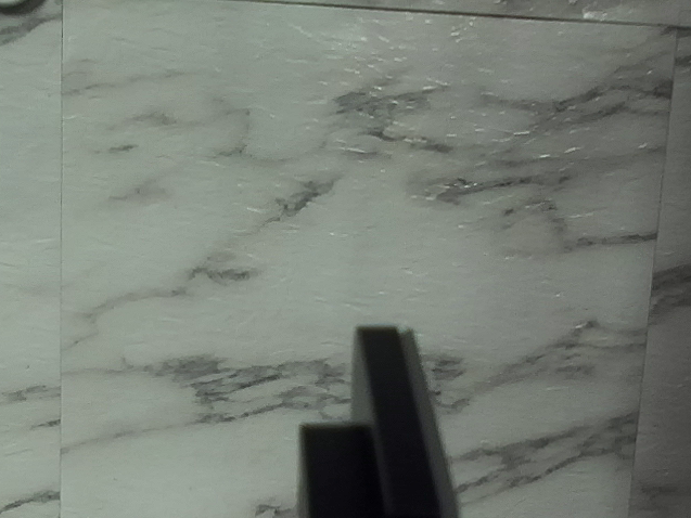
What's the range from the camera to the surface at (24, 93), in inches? approx. 21.6 inches
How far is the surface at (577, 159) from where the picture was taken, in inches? approx. 24.3 inches
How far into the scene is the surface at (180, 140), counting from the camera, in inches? approx. 22.3 inches
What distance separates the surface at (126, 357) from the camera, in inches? approx. 22.5 inches
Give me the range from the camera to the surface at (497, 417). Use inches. approx. 24.4 inches
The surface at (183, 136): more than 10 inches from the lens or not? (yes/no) yes
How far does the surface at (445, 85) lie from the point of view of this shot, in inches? approx. 23.5 inches
